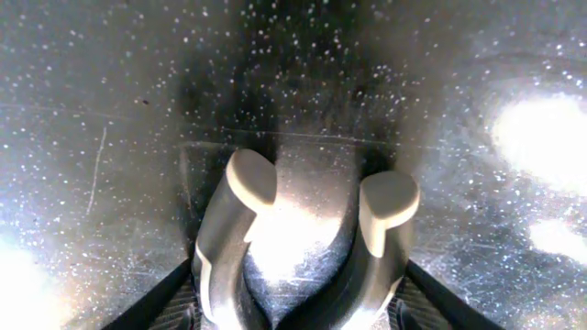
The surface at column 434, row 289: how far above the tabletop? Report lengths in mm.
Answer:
19
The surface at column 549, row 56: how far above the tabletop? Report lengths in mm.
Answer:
0
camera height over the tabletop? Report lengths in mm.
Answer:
59
